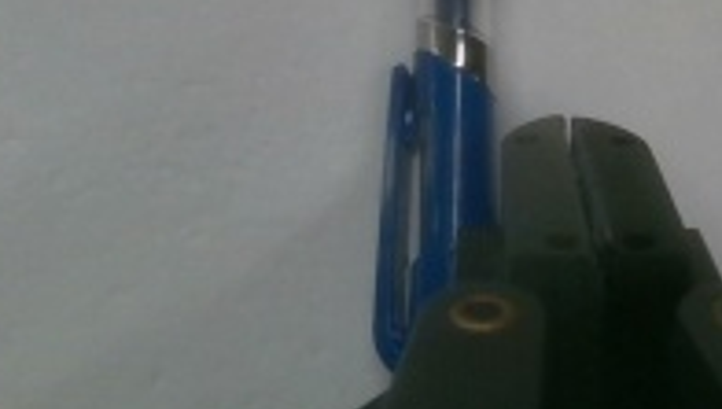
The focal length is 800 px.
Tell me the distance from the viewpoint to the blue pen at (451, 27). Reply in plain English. Looking through the camera, the blue pen at (451, 27) is about 11.6 centimeters away.
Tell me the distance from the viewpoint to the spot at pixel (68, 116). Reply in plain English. Looking through the camera, the spot at pixel (68, 116) is about 12.1 centimeters away.
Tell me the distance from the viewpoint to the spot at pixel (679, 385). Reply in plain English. Looking through the camera, the spot at pixel (679, 385) is about 6.9 centimeters away.
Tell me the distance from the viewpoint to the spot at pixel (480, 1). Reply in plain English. Looking through the camera, the spot at pixel (480, 1) is about 12.1 centimeters away.
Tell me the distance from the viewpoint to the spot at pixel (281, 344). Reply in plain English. Looking through the camera, the spot at pixel (281, 344) is about 11.0 centimeters away.
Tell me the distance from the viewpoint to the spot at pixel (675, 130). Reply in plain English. Looking through the camera, the spot at pixel (675, 130) is about 11.7 centimeters away.
